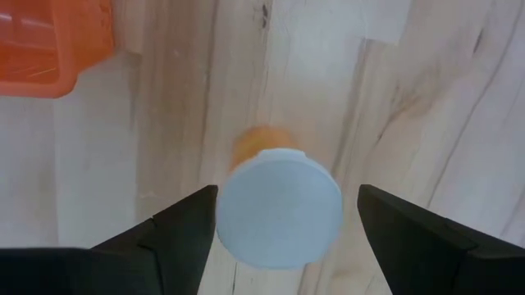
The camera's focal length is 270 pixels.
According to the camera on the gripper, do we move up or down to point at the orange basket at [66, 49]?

Up.

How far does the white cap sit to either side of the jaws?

0.5 cm to the left.

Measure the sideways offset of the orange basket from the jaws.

7.0 cm to the left.

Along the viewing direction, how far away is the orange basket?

Roughly 7.9 cm.

